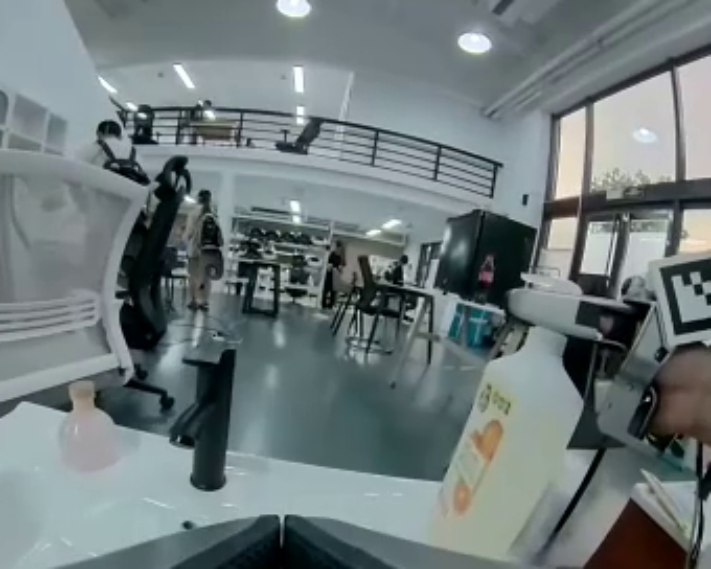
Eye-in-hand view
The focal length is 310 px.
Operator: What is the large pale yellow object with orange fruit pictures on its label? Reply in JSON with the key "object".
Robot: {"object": "bottle"}
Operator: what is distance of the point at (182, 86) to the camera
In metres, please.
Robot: 5.62
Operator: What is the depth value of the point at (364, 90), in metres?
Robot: 5.85
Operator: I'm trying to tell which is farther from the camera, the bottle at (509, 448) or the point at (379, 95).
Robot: point at (379, 95)
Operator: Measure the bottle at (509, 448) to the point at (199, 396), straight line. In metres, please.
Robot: 0.30
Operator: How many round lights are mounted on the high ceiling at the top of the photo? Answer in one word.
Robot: Two
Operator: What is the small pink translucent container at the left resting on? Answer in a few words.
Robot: A shiny white surface
